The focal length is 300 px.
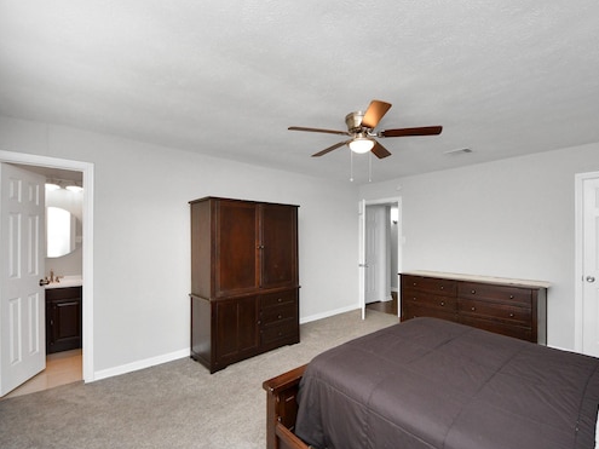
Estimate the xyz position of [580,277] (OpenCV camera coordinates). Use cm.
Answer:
(325, 62, 313)

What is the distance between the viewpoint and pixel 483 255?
3984 mm

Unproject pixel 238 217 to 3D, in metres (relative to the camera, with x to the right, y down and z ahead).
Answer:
(-0.67, -0.08, 3.54)

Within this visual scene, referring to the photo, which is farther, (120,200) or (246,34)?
(120,200)

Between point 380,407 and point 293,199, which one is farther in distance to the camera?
point 293,199

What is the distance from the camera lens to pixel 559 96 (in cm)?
205

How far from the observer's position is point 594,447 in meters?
0.97

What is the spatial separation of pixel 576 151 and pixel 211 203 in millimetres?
4225

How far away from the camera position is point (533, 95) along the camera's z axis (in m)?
2.05

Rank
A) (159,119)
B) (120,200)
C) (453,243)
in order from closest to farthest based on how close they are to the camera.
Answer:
1. (159,119)
2. (120,200)
3. (453,243)

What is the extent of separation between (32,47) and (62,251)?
3203 millimetres

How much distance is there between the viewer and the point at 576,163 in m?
3.17

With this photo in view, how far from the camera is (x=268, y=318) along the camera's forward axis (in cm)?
374

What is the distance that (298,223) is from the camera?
4415 mm

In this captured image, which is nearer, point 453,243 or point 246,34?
point 246,34

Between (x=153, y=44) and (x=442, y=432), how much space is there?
2.35m

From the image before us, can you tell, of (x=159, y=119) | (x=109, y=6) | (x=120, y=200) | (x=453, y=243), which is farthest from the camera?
(x=453, y=243)

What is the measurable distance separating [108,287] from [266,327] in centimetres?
174

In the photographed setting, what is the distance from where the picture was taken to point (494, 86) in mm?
1965

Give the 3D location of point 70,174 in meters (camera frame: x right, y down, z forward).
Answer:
(-3.01, -0.66, 4.31)

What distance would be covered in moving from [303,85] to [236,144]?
1576 mm

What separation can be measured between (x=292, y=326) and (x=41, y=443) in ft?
7.97

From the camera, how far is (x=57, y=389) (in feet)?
9.85
